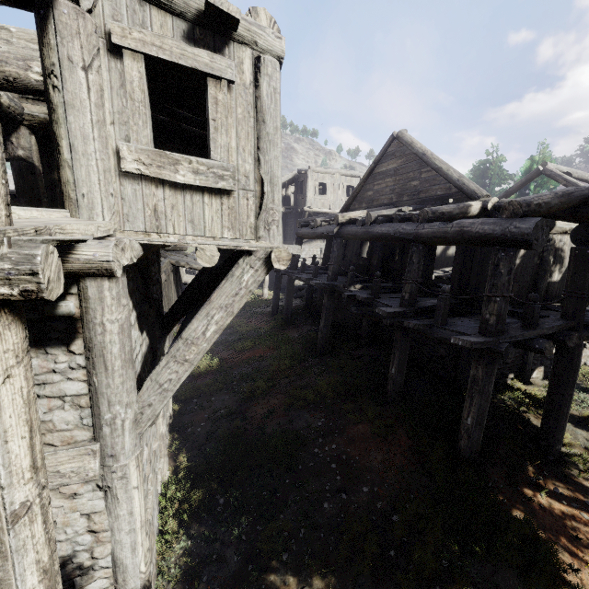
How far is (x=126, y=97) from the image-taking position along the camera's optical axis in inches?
134

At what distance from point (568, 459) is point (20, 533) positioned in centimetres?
982

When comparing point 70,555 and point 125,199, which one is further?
point 70,555

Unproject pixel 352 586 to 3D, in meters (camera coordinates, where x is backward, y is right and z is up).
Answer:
(-4.66, 0.92, -4.62)

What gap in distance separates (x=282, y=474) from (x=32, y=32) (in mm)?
9400

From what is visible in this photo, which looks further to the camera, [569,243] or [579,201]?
[569,243]

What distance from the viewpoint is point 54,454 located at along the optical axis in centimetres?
366

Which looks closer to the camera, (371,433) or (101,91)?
(101,91)

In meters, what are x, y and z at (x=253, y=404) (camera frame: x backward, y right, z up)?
(-9.55, -1.33, -3.57)

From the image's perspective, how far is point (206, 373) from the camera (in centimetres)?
1237

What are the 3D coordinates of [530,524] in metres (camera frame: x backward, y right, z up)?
(-4.86, 3.90, -3.79)

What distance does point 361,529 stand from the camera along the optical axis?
518cm

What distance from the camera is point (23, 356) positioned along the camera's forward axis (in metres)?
1.74

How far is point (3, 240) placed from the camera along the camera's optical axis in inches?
56.4

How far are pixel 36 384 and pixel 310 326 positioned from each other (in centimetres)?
1309

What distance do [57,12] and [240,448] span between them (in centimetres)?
800

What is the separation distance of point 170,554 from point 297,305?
16184mm

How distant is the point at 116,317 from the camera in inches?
145

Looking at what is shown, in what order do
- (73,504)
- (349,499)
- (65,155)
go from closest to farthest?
(65,155) < (73,504) < (349,499)

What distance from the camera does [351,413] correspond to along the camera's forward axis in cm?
778

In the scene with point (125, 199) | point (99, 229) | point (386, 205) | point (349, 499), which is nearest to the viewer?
point (99, 229)

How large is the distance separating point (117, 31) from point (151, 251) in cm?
274

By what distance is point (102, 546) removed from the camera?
4098mm
